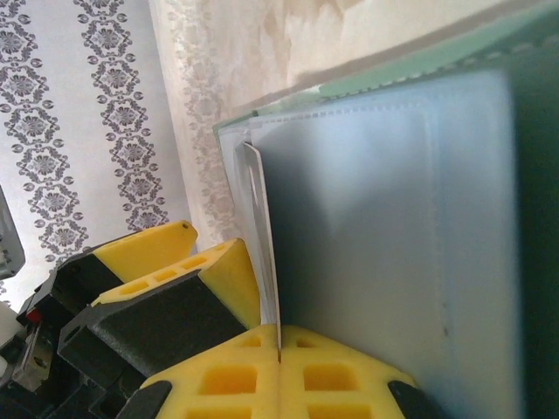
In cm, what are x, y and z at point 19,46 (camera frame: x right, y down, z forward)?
(-38.0, -24.4, 49.7)

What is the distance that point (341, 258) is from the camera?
0.078 meters

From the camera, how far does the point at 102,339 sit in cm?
10.6

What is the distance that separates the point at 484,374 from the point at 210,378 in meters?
0.050

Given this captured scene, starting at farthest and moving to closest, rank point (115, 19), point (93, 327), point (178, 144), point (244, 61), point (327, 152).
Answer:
point (115, 19) > point (178, 144) > point (244, 61) > point (93, 327) > point (327, 152)

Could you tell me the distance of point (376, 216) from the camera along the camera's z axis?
0.063 meters

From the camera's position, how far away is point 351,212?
0.229 feet

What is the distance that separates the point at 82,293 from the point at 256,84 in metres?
0.166

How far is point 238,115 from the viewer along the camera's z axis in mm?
153

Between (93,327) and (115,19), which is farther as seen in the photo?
(115,19)

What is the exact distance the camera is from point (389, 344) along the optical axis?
6.9 centimetres

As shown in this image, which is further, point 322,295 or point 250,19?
point 250,19

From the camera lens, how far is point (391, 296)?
64mm

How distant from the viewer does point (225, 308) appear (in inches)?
4.87

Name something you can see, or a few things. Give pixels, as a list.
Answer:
- thin credit card (262, 236)

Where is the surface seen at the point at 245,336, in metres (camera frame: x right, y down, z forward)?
(-0.008, 0.030, 0.082)

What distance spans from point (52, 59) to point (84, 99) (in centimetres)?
6.7

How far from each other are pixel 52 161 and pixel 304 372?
600 mm
